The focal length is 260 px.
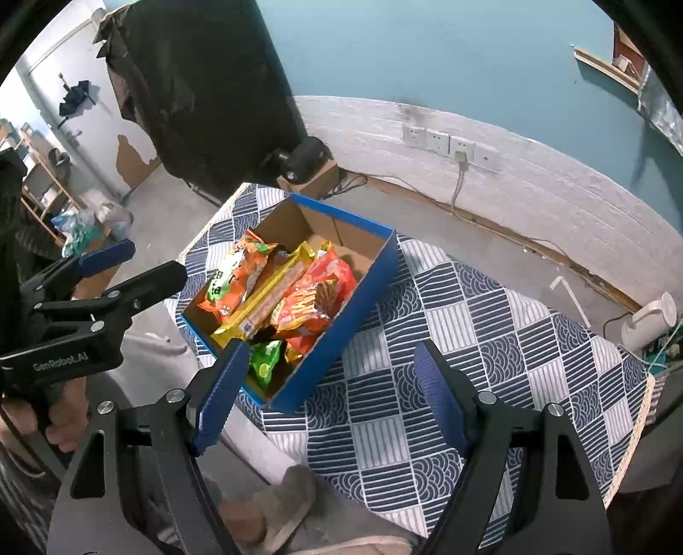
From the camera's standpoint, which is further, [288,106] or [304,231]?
[288,106]

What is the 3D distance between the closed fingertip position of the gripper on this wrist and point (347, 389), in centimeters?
27.4

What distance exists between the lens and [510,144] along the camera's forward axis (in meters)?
0.559

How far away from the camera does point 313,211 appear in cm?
48.4

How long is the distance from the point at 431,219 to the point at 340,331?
0.771m

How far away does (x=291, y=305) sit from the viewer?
1.025 ft

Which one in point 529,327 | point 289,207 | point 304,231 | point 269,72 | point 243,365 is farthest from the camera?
point 269,72

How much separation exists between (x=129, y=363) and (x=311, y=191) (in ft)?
3.195

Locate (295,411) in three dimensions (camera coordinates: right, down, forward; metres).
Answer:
(-0.055, 0.209, 0.368)

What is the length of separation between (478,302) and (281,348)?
31.5cm

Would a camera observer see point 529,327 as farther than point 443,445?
Yes

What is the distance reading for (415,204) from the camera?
3.307 feet

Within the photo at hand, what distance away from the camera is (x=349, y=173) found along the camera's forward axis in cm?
117.3

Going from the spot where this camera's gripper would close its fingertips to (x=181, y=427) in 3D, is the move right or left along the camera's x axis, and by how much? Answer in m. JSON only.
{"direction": "left", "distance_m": 0.049}

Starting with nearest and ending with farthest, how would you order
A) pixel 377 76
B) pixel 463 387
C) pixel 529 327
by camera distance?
1. pixel 463 387
2. pixel 529 327
3. pixel 377 76

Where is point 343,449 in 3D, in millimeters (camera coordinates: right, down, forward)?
(19, 247, 317)

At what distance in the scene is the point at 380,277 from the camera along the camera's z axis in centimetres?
39.2

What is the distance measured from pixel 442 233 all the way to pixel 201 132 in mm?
961

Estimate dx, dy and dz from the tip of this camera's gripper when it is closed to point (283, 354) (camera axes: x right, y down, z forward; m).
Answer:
(-0.071, 0.081, 0.249)

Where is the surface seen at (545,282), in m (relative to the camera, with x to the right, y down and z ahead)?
(0.758, 0.022, 0.698)

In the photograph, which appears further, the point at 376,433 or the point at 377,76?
the point at 377,76

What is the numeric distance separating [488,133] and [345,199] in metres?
0.674

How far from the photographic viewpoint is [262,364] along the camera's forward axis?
0.366 meters

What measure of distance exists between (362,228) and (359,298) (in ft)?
0.403

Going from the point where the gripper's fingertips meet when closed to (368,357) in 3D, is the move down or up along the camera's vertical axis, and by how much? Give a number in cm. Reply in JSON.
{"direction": "down", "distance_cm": 8.7}

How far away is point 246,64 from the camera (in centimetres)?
70.5

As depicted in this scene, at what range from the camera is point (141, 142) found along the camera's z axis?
193.2 cm
